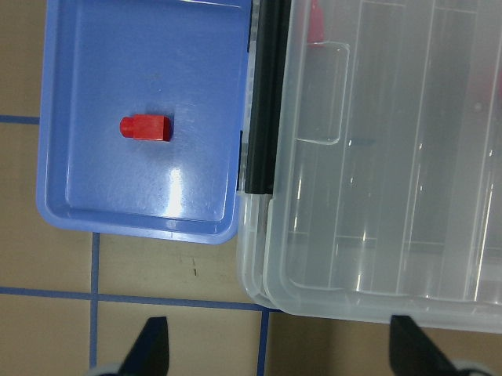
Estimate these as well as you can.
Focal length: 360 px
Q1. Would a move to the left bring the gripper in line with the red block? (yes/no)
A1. yes

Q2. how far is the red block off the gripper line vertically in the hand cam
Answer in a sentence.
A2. In the eye-in-hand camera, the up/down gap between the gripper's aim and the red block is 104 mm up.

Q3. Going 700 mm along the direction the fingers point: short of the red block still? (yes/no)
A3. no

